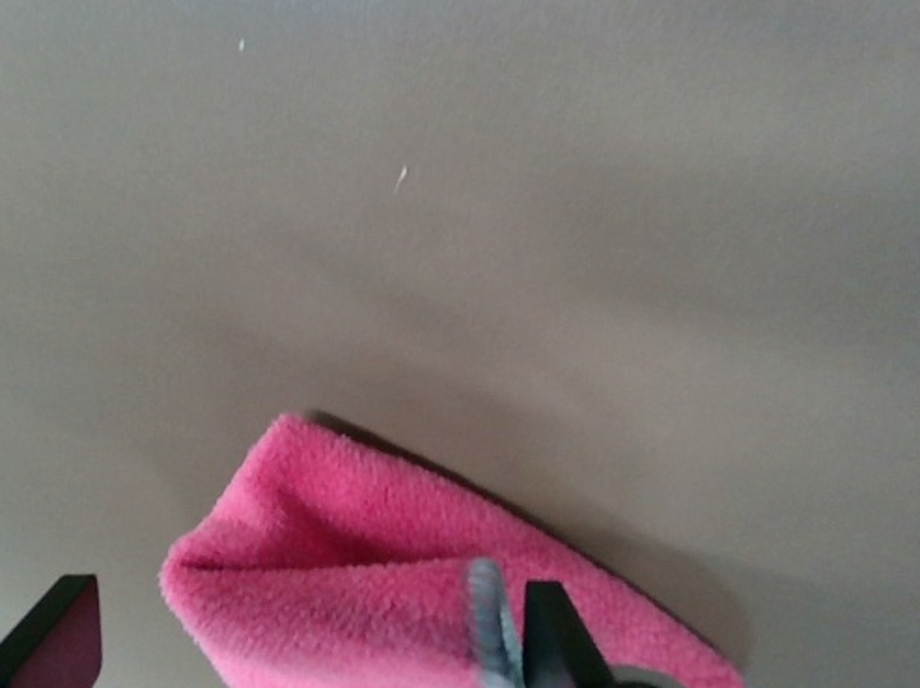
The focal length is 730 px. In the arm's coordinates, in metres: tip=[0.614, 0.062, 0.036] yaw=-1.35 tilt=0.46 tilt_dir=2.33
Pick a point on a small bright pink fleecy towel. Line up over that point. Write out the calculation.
Small bright pink fleecy towel: pixel (334, 590)
Where the gripper would land: (319, 593)
Offset right in the image ~ 0.007 m
Offset up in the image ~ 0.009 m
Image right, in the arm's axes = (cos(yaw), sin(yaw)) = (cos(-1.35), sin(-1.35)) = (0.219, -0.976)
Image up, in the arm's axes = (-sin(yaw), cos(yaw)) = (0.976, 0.219)
Move = offset right * image right + offset up * image up = 0.007 * (0.219, -0.976) + 0.009 * (0.976, 0.219) = (0.010, -0.005) m
Goal = tip + move = (0.614, 0.062) + (0.010, -0.005) = (0.624, 0.057) m
Distance to move = sqrt(0.010**2 + (-0.005)**2) = 0.011 m
Lined up to begin with (within 0.02 m)? 0.011 < 0.02, so yes
